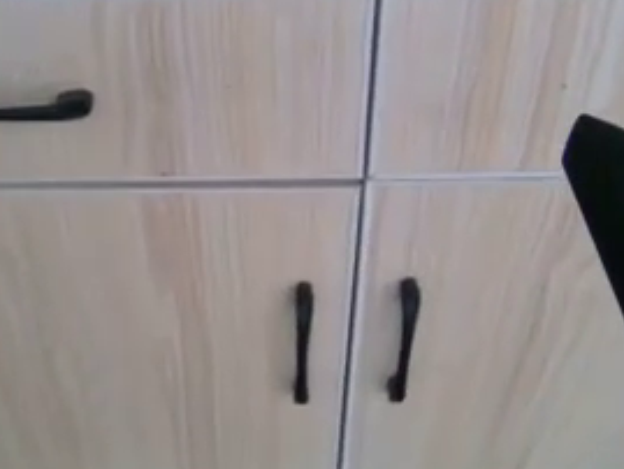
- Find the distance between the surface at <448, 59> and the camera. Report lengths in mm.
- 354 millimetres.
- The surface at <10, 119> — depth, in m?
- 0.342 metres.
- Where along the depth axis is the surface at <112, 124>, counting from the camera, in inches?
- 14.2 inches.
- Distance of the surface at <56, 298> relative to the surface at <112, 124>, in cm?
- 14.1 centimetres.
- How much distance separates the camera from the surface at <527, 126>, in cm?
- 39.1 centimetres.
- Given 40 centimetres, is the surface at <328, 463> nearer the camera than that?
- No.
